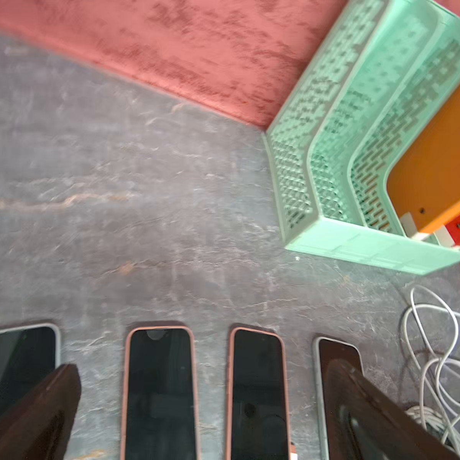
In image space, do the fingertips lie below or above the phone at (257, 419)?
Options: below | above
above
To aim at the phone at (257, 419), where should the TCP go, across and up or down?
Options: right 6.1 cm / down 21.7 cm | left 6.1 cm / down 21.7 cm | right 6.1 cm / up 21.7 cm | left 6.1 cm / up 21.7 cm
right 6.1 cm / down 21.7 cm
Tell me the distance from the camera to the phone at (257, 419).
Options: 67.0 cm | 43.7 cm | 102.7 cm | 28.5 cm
28.5 cm
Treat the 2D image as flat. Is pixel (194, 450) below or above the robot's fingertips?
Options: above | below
below
